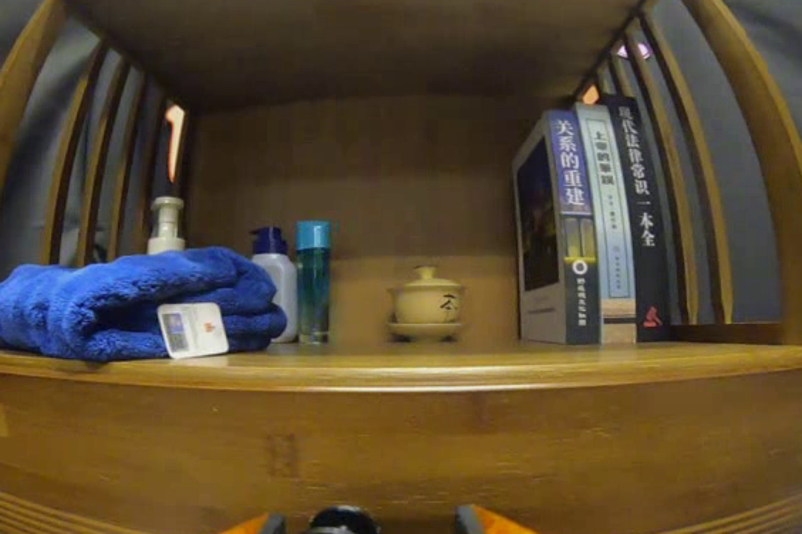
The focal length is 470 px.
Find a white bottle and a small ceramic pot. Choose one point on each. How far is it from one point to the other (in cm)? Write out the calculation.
White bottle: pixel (266, 236), depth ≈ 48.6 cm
Small ceramic pot: pixel (431, 296), depth ≈ 45.8 cm
Difference in the image plane ≈ 18.9 cm
Depth difference = 48.6 - 45.8 = 2.8 cm
Distance = sqrt(difference in the image plane^2 + depth difference^2) = sqrt(18.9^2 + 2.8^2) = 19.1 cm
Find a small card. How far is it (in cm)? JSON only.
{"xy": [191, 321], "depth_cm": 26.1}
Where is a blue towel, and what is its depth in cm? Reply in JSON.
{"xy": [70, 314], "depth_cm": 18.8}
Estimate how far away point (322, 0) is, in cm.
33.4
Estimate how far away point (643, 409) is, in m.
0.172
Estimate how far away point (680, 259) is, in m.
0.323
